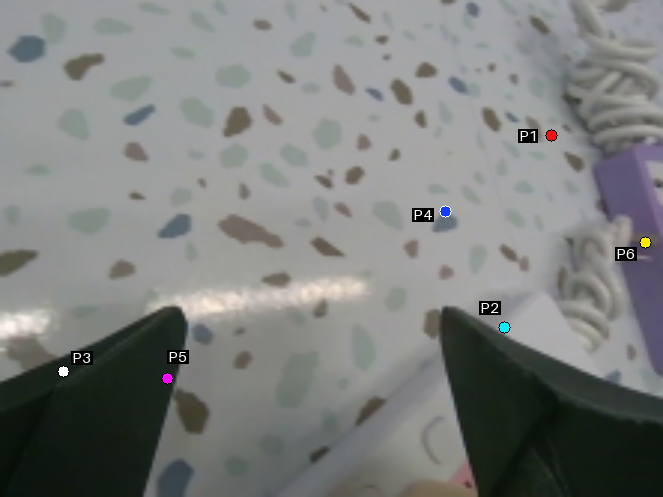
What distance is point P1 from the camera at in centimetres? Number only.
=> 32.1
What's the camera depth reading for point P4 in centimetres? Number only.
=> 25.9
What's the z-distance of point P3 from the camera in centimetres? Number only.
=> 9.3
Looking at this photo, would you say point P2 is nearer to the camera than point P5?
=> No
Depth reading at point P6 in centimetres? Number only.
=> 28.3
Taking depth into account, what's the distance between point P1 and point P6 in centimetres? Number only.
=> 9.8
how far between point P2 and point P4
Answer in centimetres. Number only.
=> 7.8
